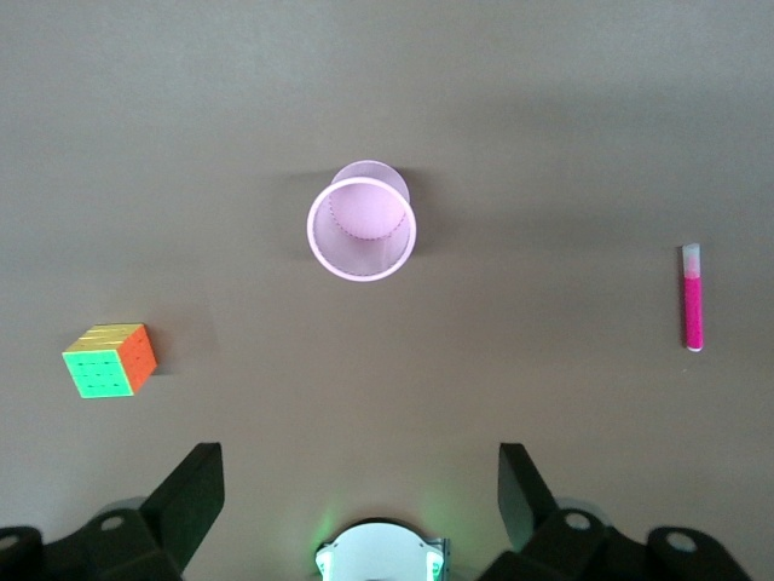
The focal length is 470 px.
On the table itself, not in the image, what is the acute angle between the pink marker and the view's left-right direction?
Approx. 75 degrees.
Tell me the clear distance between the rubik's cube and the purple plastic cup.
Approx. 251 mm.
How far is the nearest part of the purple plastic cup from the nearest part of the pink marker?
Approx. 291 mm.
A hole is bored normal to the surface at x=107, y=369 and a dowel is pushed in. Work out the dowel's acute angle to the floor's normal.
Approx. 0 degrees.
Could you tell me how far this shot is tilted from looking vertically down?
Approx. 24 degrees.
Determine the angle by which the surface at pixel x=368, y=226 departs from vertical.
Approx. 87 degrees.
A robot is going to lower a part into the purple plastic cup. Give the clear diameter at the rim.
Approx. 83 mm.
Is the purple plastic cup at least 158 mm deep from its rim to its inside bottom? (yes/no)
No.
